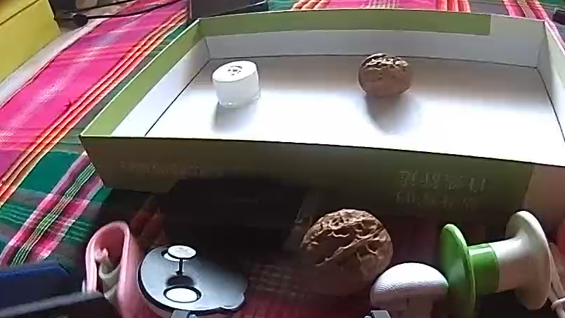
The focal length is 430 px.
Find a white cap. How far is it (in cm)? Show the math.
Pixel: (237, 82)
Endpoints: (214, 88), (258, 80)
Apparent span = √((258 - 214)² + (88 - 80)²) = 45 px
Physical span ≈ 2.7 cm
Depth = focal length × physical span / apparent span = 430 × 2.7 / 45 = 25.8 cm
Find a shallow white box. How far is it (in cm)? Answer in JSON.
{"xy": [336, 163], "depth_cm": 16.2}
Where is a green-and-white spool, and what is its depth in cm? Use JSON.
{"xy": [489, 264], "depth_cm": 12.3}
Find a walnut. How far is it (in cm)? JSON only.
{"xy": [386, 73], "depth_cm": 21.8}
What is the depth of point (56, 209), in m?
0.224
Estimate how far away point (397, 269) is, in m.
0.133
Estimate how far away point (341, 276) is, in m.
0.138
